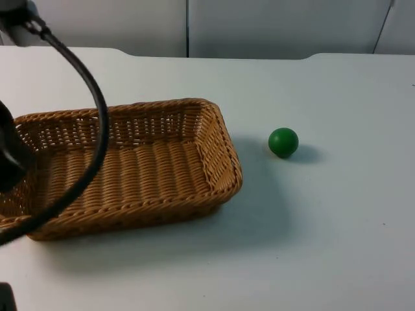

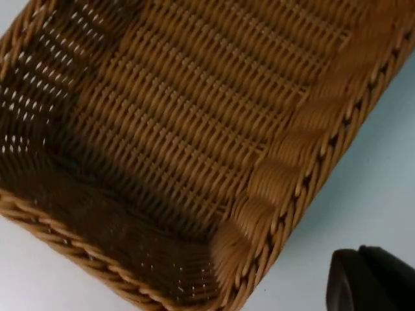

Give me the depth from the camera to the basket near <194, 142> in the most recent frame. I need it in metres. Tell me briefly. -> About 0.285 m from the camera.
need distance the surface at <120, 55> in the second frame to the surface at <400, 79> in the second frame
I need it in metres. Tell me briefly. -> Around 0.203 m.
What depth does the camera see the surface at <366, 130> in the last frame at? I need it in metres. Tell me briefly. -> Depth: 0.286 m.
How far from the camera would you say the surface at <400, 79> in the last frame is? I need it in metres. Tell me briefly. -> 0.288 m.
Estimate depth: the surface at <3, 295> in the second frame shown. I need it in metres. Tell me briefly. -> Depth: 0.287 m.
